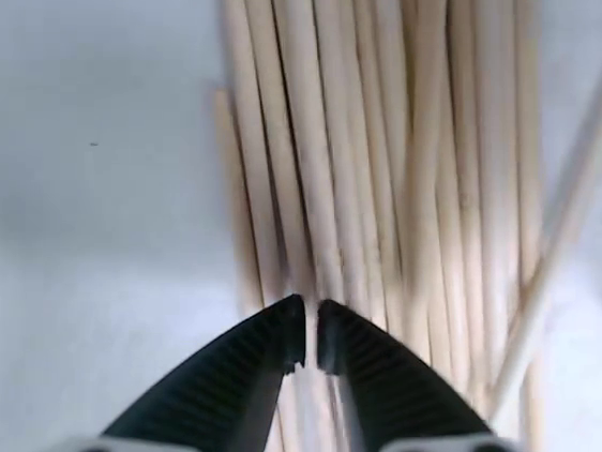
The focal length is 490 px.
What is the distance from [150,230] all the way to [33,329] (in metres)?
0.05

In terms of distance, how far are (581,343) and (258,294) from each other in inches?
4.28

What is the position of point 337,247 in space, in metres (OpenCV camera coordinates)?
(0.011, 0.006, 0.141)

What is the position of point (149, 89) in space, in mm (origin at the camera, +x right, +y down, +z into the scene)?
(-39, -35, 126)

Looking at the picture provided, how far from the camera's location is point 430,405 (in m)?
0.09

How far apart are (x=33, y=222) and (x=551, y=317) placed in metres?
0.16

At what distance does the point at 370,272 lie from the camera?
5.70 inches

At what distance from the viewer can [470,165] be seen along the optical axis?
136 mm

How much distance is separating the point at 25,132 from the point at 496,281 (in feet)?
0.46

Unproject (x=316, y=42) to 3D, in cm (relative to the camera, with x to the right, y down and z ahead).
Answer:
(0.4, -4.6, 12.2)

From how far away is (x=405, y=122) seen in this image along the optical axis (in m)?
0.13

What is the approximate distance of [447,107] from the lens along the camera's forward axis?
0.13 m

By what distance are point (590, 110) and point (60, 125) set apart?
0.471 feet

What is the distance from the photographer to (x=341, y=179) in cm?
13.4

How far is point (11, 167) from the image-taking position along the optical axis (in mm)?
129

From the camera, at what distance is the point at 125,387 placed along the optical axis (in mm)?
154

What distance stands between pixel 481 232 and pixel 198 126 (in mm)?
87

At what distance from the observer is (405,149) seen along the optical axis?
5.24 inches
